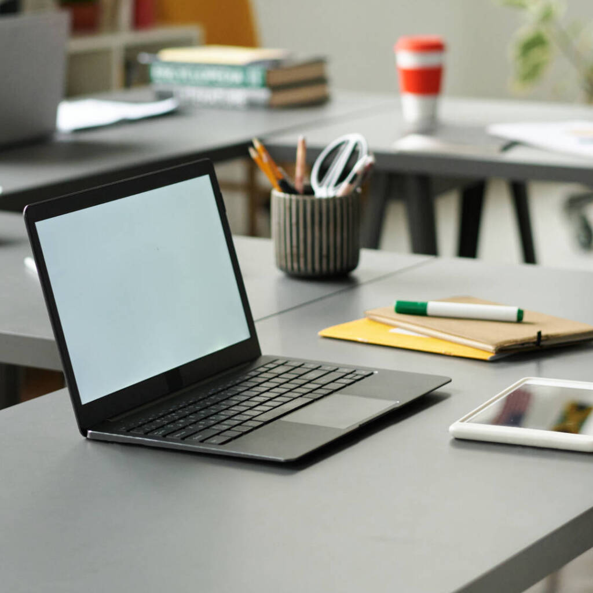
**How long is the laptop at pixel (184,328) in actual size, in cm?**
35.5 cm

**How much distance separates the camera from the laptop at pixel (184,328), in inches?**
60.9 in

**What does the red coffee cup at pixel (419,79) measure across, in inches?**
2.9 in

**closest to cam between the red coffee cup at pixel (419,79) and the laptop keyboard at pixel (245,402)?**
the laptop keyboard

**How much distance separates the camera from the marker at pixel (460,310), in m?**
1.700 m

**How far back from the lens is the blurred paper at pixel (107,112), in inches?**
116.4 in

